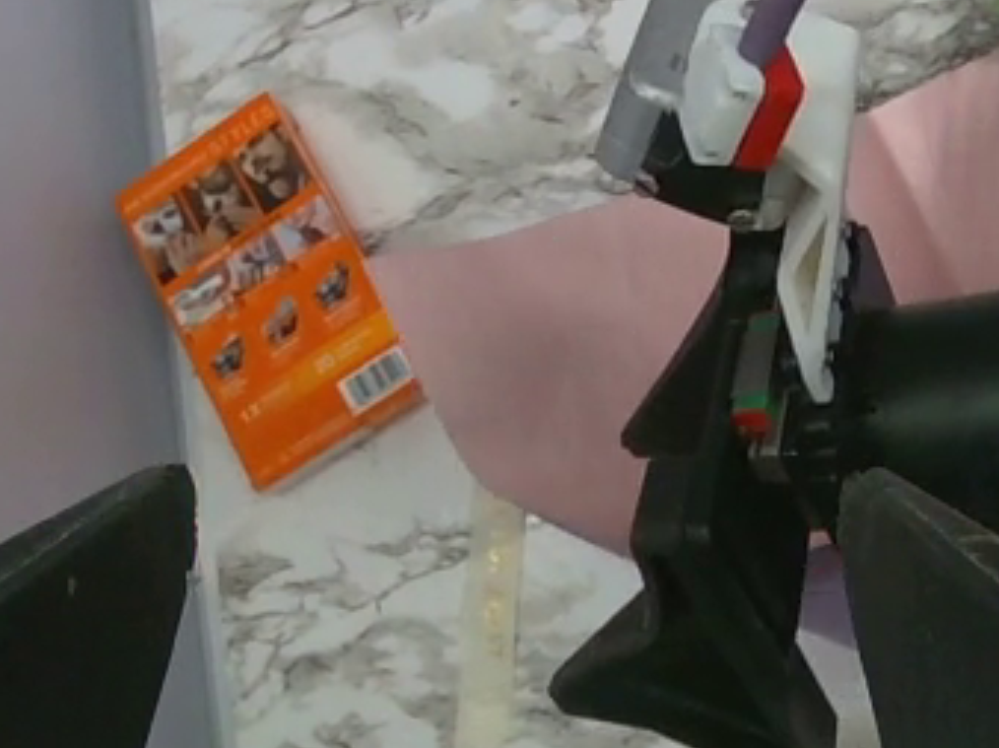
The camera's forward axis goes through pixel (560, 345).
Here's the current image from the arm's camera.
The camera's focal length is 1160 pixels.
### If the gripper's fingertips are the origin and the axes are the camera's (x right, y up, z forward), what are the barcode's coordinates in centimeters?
(-8.2, 0.4, 39.0)

